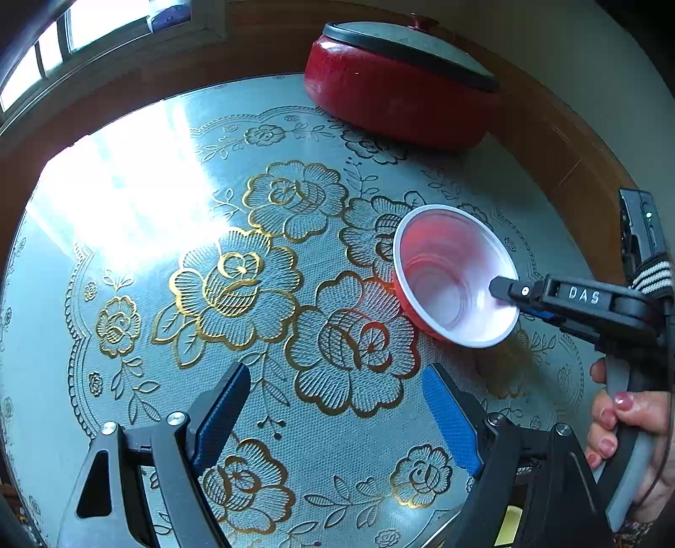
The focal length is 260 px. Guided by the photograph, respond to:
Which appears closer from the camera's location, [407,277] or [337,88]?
[407,277]

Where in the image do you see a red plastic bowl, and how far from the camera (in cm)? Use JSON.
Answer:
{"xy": [447, 278], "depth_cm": 22.5}

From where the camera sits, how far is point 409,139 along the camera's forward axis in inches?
11.65

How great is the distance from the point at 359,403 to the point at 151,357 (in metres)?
0.166

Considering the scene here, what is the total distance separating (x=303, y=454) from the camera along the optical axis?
157 millimetres

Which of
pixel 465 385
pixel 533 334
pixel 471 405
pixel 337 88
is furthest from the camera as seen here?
pixel 337 88

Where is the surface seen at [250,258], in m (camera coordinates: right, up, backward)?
(-0.073, 0.029, -0.211)

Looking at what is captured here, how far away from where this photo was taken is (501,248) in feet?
0.613

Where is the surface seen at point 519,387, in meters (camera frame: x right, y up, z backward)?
(0.182, -0.093, -0.199)

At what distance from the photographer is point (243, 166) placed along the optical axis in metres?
0.254

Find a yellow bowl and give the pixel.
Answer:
(511, 523)

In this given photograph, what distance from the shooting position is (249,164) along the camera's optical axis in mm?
257

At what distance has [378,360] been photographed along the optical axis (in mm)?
193

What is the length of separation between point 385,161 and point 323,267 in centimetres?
17.6

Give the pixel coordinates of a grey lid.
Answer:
(409,44)

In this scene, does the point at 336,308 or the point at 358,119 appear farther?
the point at 358,119

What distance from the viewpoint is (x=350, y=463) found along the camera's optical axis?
6.22 inches

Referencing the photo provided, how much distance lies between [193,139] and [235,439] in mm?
356

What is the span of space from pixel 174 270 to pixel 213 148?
17.7cm

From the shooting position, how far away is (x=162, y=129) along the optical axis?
275 mm
